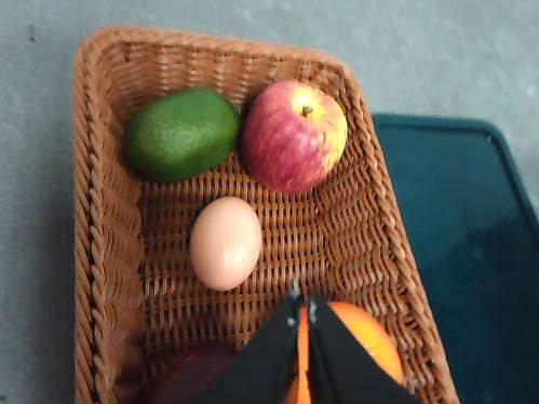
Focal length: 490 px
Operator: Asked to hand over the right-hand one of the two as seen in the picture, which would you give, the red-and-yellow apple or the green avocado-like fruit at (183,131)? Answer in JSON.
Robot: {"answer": "the red-and-yellow apple"}
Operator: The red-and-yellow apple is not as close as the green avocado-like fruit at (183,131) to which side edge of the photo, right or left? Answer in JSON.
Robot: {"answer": "left"}
